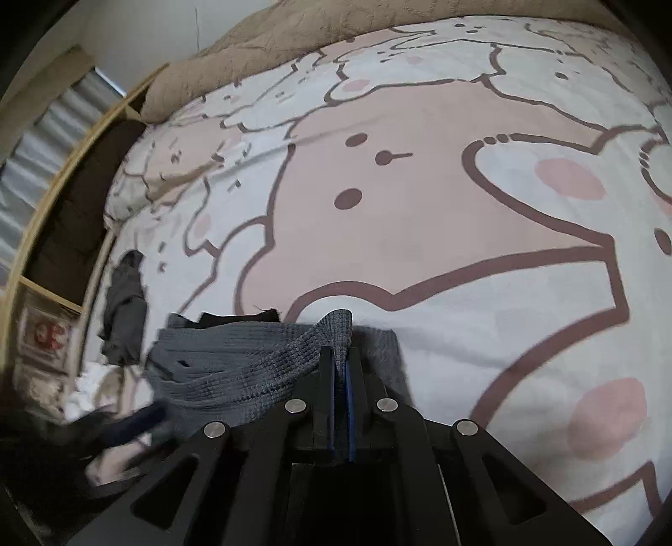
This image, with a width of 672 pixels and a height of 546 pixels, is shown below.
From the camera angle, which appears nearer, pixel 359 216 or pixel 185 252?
pixel 359 216

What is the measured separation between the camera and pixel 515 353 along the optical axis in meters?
0.106

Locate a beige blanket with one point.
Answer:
[273,46]

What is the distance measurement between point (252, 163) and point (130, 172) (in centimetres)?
47.5

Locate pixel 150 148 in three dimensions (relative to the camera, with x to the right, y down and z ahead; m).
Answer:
(-0.475, -0.351, 0.451)

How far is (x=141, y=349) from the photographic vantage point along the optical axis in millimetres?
281

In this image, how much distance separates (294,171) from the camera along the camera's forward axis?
25.4 centimetres

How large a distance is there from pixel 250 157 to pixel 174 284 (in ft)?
0.683

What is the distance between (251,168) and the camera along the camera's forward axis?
308mm

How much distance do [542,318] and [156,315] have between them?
40.4 centimetres

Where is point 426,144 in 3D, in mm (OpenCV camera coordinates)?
(75, -123, 187)

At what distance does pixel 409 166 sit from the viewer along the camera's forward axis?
18.5 centimetres

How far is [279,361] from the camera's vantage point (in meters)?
0.121

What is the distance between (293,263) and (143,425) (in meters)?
0.175

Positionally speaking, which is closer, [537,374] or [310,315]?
[537,374]

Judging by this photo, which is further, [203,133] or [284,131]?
[203,133]

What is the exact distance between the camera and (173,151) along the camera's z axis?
430 mm

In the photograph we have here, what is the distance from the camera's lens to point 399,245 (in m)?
0.163
